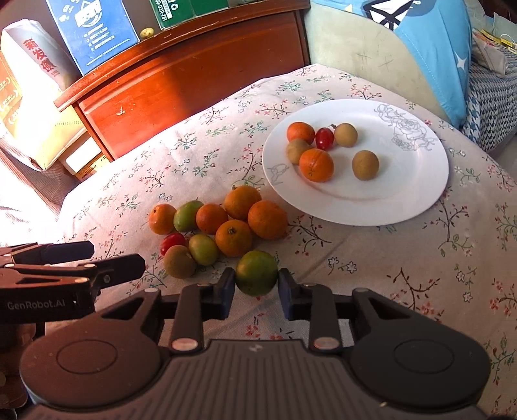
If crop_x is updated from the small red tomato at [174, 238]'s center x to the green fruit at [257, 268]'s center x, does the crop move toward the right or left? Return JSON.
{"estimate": "right"}

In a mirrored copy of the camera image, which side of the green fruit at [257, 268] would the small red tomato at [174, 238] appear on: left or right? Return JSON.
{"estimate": "right"}

